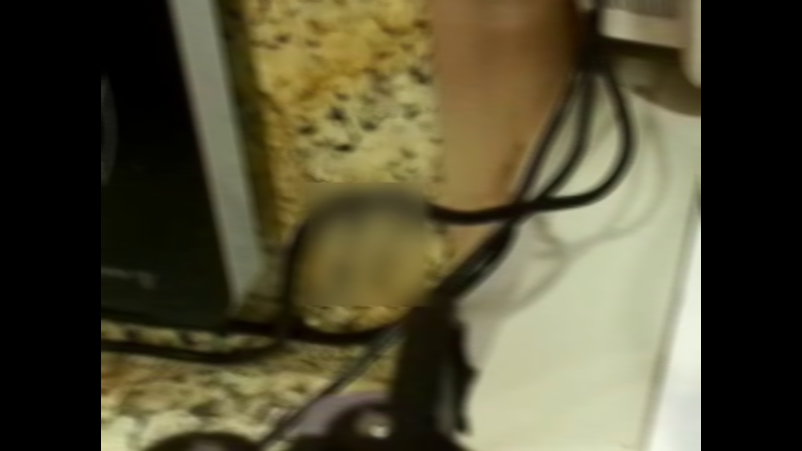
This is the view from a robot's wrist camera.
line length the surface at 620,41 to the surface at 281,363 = 61.2 cm
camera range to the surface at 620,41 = 105.2 cm
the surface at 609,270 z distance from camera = 73.1 cm
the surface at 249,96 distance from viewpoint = 52.2 cm
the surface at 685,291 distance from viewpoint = 68.1 cm
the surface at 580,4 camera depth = 98.8 cm
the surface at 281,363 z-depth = 63.0 cm
